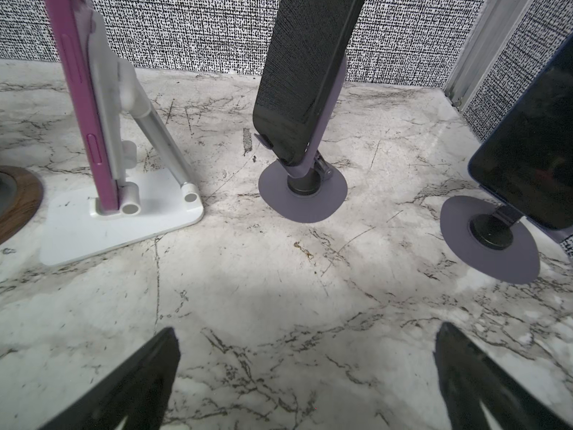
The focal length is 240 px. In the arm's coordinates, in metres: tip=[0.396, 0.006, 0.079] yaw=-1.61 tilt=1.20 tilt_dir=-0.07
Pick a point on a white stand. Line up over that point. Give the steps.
White stand: pixel (159, 197)
Spot straight below the gripper: (287, 375)
Offset right in the picture: about -0.111 m
Offset up in the picture: about 0.116 m
Picture right, in the arm's axes = (cos(yaw), sin(yaw)) = (cos(-1.61), sin(-1.61)) = (-0.039, -0.999)
Picture up, in the arm's axes = (-sin(yaw), cos(yaw)) = (0.999, -0.039)
Move = offset right * picture right + offset up * picture up = -0.111 * (-0.039, -0.999) + 0.116 * (0.999, -0.039) = (0.120, 0.106) m
New position = tip + move = (0.396, 0.006) + (0.120, 0.106) = (0.516, 0.112) m
Distance to move = sqrt(0.120^2 + 0.106^2) = 0.160 m
Lined up before the move (within 0.02 m)? 0.160 >= 0.02, so no
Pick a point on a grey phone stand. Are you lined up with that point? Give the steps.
Grey phone stand: pixel (305, 191)
Spot straight below the gripper: (287, 375)
Offset right in the picture: about 0.013 m
Offset up in the picture: about 0.134 m
Picture right, in the arm's axes = (cos(yaw), sin(yaw)) = (cos(-1.61), sin(-1.61)) = (-0.039, -0.999)
Picture up, in the arm's axes = (-sin(yaw), cos(yaw)) = (0.999, -0.039)
Move = offset right * picture right + offset up * picture up = 0.013 * (-0.039, -0.999) + 0.134 * (0.999, -0.039) = (0.133, -0.018) m
New position = tip + move = (0.396, 0.006) + (0.133, -0.018) = (0.529, -0.012) m
Distance to move = sqrt(0.133^2 + (-0.018)^2) = 0.134 m
Lined up (within 0.02 m)? 0.134 >= 0.02, so no
